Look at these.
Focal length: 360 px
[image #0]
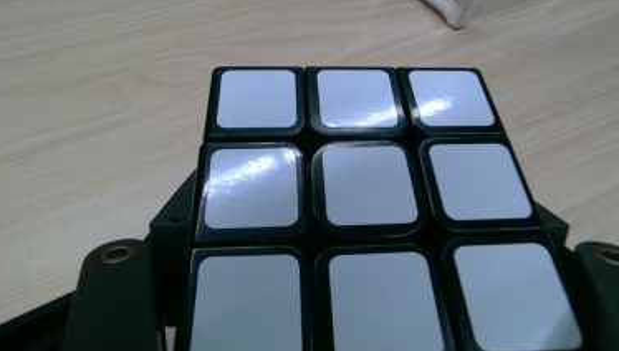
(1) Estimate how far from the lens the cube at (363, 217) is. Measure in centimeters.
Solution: 6.5
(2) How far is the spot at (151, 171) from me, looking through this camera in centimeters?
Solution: 15.2
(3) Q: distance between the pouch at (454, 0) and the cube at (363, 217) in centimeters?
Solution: 21.3
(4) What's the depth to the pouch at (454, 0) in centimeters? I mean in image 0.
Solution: 22.3
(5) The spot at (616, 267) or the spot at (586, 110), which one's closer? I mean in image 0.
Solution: spot at (616, 267)
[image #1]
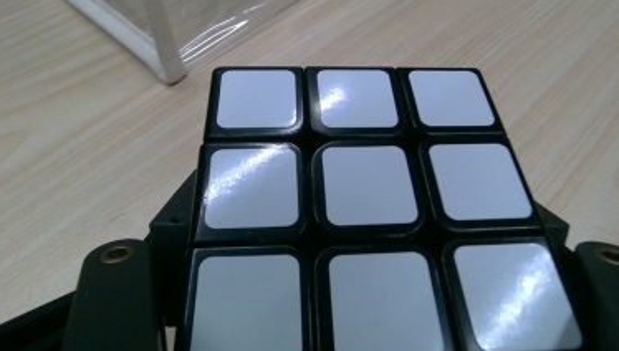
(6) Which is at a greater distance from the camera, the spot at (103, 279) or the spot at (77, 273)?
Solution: spot at (77, 273)
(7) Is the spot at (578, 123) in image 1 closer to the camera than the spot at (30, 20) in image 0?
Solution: Yes.
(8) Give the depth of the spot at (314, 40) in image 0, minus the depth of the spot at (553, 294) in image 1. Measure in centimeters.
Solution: 14.0
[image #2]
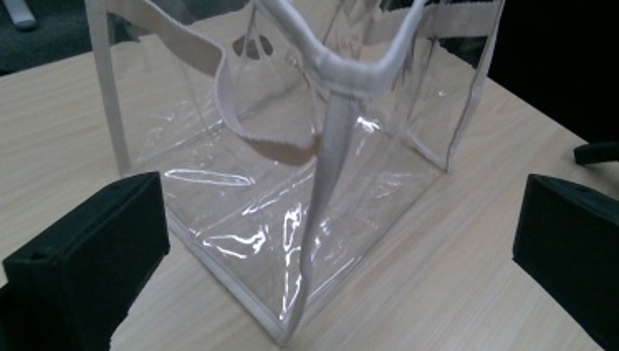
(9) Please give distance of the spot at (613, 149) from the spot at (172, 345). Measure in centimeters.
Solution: 47.0
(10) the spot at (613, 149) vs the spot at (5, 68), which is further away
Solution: spot at (5, 68)
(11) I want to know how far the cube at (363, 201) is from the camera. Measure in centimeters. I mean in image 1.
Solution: 6.6
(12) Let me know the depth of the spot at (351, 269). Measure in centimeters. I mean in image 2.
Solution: 29.8
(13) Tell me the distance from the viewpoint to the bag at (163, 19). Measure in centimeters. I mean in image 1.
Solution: 13.8
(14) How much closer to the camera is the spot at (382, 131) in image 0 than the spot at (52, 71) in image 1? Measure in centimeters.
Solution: 8.8
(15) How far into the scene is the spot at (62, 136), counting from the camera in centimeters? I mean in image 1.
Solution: 14.5
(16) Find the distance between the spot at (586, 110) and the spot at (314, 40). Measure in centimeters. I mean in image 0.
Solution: 14.5
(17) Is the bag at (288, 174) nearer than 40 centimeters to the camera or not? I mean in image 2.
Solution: Yes.
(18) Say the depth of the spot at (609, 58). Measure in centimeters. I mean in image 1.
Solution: 17.3
